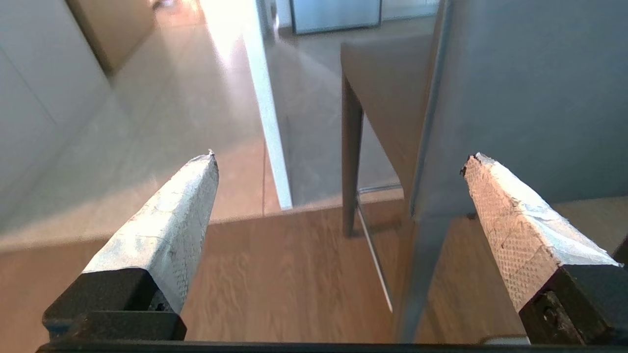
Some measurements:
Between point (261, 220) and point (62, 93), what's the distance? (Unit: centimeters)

approx 124.0 cm

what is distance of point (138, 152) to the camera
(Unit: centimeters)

139.5 cm from the camera.

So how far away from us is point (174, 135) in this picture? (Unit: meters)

1.474 m.

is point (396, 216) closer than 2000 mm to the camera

yep

